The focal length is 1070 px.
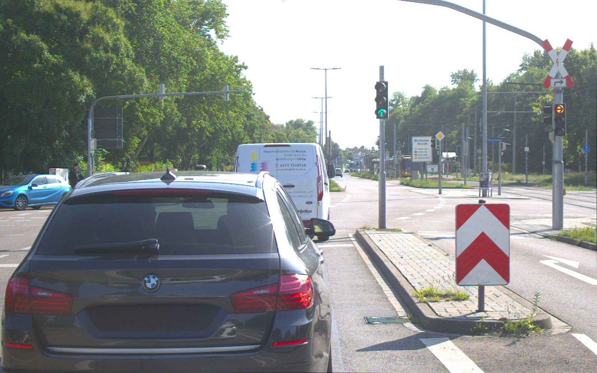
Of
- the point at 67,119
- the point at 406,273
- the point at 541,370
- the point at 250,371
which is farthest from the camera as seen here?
the point at 67,119

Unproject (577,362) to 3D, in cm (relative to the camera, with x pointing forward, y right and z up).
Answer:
(830, 219, -139)

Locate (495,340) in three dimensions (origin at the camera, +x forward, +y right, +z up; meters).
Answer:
(9.34, 1.75, -1.38)

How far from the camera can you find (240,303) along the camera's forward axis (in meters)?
5.27

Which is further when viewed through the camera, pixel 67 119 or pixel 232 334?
pixel 67 119

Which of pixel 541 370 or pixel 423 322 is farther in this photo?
pixel 423 322

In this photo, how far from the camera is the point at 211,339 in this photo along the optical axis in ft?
17.2

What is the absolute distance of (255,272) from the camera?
5.33m

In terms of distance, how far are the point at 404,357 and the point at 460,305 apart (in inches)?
70.3

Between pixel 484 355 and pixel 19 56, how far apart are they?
50398mm

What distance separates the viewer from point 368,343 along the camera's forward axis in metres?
9.23

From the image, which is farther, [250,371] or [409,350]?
[409,350]

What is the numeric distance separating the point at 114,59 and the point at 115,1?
6.00 metres

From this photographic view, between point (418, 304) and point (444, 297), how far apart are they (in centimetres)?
35

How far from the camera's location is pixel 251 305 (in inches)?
206

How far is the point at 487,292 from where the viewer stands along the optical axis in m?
11.7

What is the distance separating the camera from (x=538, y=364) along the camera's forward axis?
8179mm

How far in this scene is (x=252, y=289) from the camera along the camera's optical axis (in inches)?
210

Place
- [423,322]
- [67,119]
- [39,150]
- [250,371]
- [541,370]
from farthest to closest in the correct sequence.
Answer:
[39,150], [67,119], [423,322], [541,370], [250,371]

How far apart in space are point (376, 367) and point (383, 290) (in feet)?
16.0

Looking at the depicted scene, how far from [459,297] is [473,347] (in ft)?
5.94

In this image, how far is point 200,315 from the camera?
5271 millimetres

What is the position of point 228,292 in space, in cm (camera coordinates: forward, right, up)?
(523, -34, -54)
